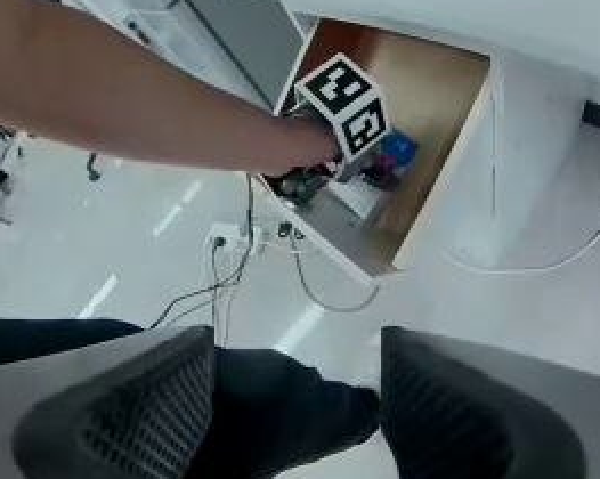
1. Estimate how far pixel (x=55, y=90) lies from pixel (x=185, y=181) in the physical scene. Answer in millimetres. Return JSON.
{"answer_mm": 1412}
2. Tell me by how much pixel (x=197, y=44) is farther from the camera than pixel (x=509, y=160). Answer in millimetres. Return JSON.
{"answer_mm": 316}
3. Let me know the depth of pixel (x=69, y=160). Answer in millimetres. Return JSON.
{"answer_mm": 2257}
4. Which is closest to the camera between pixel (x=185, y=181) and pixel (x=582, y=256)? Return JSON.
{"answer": "pixel (x=582, y=256)"}
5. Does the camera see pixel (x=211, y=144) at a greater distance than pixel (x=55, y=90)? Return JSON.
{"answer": true}
